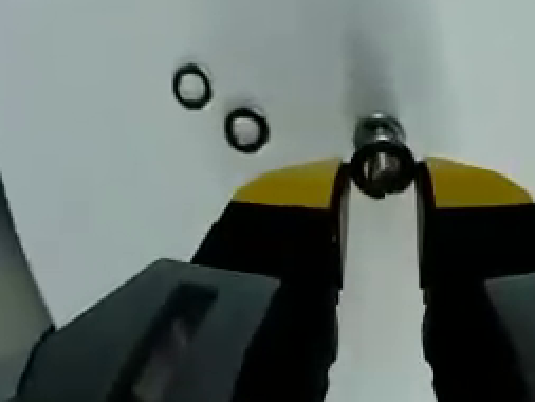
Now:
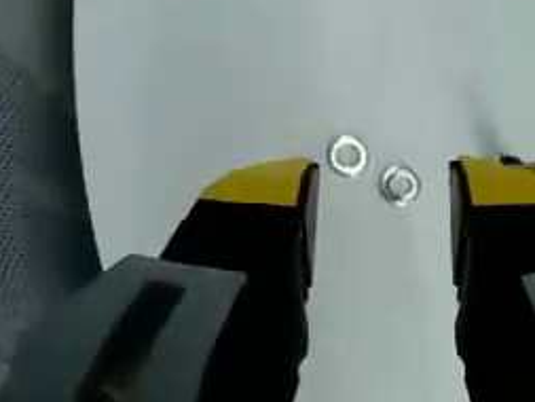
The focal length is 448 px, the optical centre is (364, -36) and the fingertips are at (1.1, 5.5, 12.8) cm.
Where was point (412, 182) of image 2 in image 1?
[262, 126]
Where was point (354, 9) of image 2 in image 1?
out of view
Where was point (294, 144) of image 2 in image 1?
[145, 77]
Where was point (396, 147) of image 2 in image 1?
[247, 85]
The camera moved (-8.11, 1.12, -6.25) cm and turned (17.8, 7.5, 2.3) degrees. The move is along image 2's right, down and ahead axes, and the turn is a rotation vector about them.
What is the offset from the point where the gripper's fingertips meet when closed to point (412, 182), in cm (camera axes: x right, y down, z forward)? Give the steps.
In image 1: (262, 126)
Lens distortion: noticeable, but triangulation still works here
Corrected for the turn = (262, 126) rotated by (-17.8, -7.5, -2.3) degrees = (182, 329)
Disparity in x = 182 - 412 = -230 px
Pixels from centre = 182 - 364 = -182 px
Depth = (focal length * move right - pixels from centre * move ahead) / disparity = (448 * (-8.11) - (-182) * (-6.25)) / (-230) = (-3633.28 - 1137.5) / (-230) = -4770.78 / (-230) = 20.7 cm
Right of the camera: about 2.5 cm
Down from the camera: about 11.1 cm
From the fingertips = (right, down, depth) - fingertips = (2.5, 11.1, 20.7) - (1.1, 5.5, 12.8) = (1.4, 5.6, 7.9) cm
Between the fingers? no
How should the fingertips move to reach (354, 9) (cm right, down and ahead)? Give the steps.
In image 1: out of view, so can't triangulate
Depth by eye: about 23.8 cm
Right of the camera = (x - centre x) * depth / focal length = (354 - 364) * 23.8 / 448 = -0.5 cm
Down from the camera = (y - centre y) * depth / focal length = (9 - (-36)) * 23.8 / 448 = 2.4 cm
From the fingertips = (right, down, depth) - fingertips = (-0.5, 2.4, 23.8) - (1.1, 5.5, 12.8) = (-1.6, -3.1, 11.0) cm
Between the fingers? no
